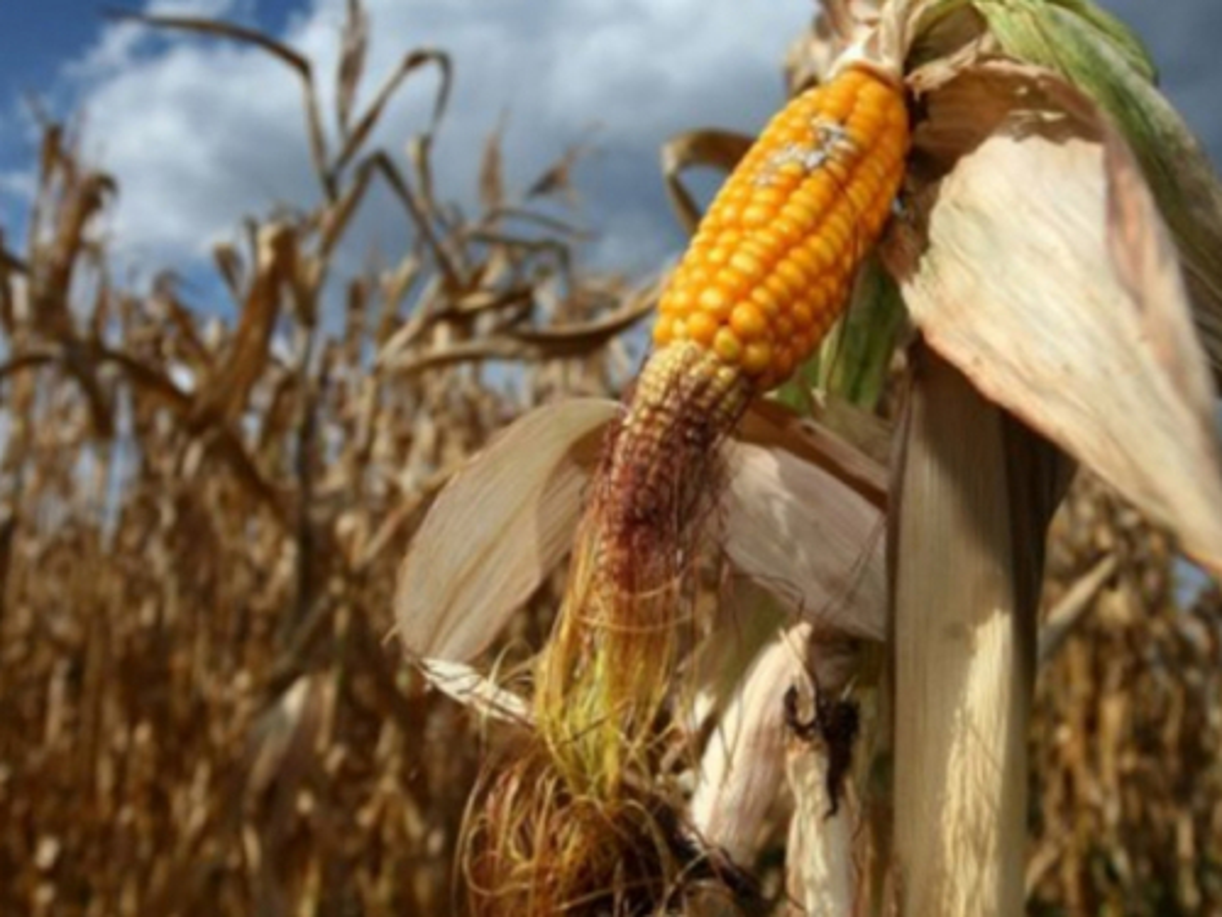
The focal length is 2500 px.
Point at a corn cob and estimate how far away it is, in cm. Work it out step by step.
Position in the image: (790, 228)
Edge pixels: (714, 353), (883, 77)
Size in pixels = sqrt((883 - 714)^2 + (353 - 77)^2) = 324 px
Real size ≈ 10.2 cm
Depth = focal length * real size / size in pixels = 2500 * 10.2 / 324 = 78.7 cm
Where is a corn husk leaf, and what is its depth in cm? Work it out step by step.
Position in the image: (497, 531)
Edge pixels: (411, 654), (590, 399)
Size in pixels = sqrt((590 - 411)^2 + (654 - 399)^2) = 312 px
Real size ≈ 10.6 cm
Depth = focal length * real size / size in pixels = 2500 * 10.6 / 312 = 84.9 cm
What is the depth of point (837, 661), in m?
0.822
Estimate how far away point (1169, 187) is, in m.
0.793
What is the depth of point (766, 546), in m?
0.836
